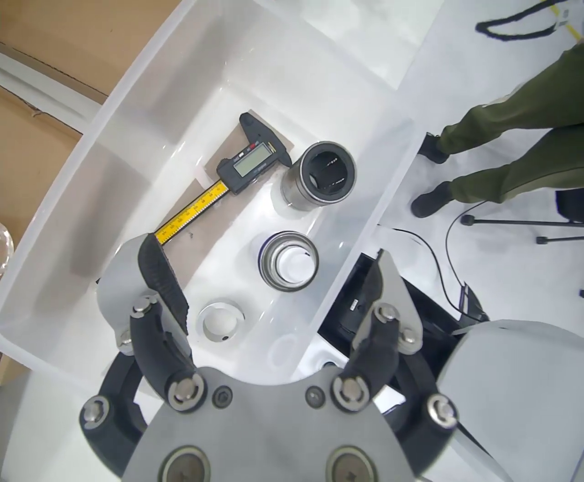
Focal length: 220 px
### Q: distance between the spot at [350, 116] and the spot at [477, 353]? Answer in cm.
39.1 cm.

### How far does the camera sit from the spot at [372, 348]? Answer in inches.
3.0 in.

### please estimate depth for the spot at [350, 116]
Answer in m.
0.211 m.

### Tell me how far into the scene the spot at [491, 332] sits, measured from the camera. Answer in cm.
31.7 cm.

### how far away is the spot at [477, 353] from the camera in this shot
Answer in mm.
314 mm.

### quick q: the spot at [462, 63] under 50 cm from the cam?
Nope.

